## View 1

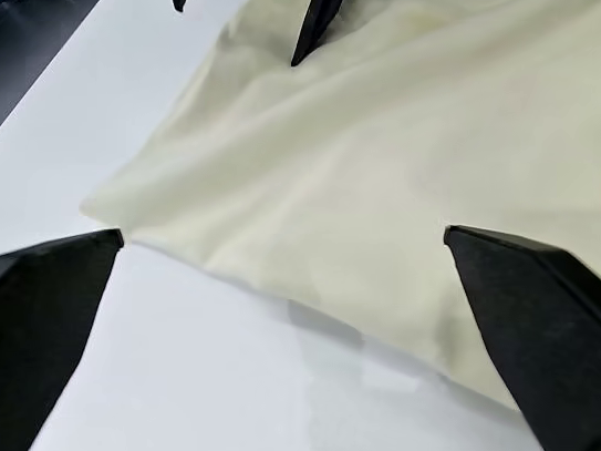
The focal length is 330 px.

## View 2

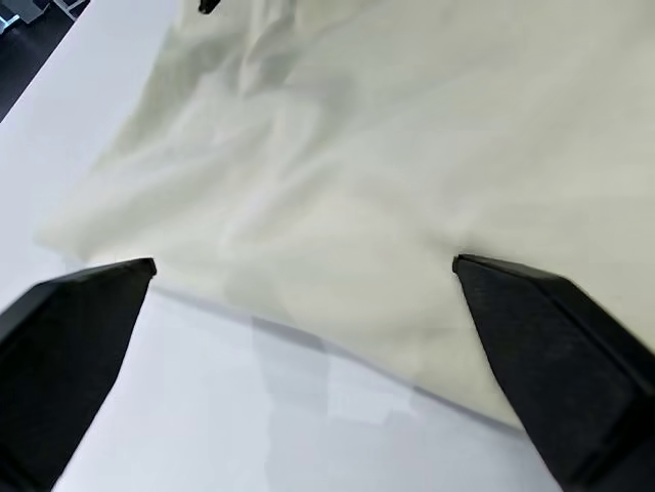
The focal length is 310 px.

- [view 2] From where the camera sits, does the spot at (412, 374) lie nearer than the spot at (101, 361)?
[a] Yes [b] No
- b
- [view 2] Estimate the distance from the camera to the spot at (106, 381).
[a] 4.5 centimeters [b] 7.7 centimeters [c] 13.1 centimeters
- b
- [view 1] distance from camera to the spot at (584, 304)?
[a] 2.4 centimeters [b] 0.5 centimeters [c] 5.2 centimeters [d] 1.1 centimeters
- c
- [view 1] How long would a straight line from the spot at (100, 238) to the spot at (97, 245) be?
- 0.2 centimeters.
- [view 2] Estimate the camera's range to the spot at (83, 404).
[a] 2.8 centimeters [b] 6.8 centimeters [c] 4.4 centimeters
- b
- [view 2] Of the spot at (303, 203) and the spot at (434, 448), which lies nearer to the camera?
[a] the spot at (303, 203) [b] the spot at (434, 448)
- b
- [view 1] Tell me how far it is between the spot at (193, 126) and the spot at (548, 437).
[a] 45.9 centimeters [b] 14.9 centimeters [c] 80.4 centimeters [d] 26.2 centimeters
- d
